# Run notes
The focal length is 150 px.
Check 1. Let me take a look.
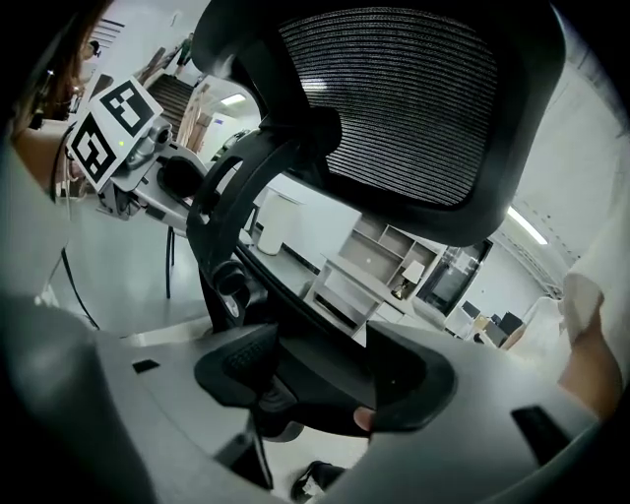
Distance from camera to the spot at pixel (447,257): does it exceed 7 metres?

no

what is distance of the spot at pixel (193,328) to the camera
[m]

approx. 0.66 metres

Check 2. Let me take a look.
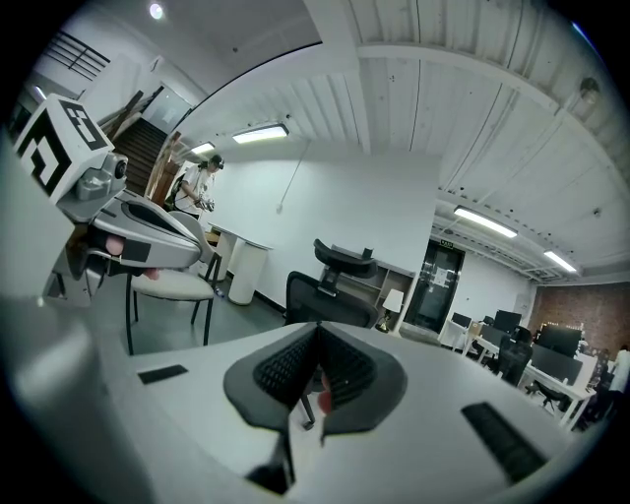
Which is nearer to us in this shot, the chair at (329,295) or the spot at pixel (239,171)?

the chair at (329,295)

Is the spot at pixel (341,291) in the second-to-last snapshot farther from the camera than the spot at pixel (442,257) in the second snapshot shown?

no

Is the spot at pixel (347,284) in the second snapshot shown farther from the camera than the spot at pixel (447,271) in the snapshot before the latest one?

no

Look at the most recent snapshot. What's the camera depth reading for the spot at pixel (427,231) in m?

approx. 1.37 metres

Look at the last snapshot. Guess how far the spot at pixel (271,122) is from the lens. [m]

approx. 1.90 metres

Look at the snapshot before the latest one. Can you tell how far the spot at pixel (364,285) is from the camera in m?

approx. 1.22 metres

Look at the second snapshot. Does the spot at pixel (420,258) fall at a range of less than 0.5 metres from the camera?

no

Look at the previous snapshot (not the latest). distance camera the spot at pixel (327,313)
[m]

approx. 1.75 metres

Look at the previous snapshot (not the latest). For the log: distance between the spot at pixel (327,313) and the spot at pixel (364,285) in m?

approx. 0.77 metres

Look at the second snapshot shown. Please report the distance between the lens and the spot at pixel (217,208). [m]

approx. 2.62 metres

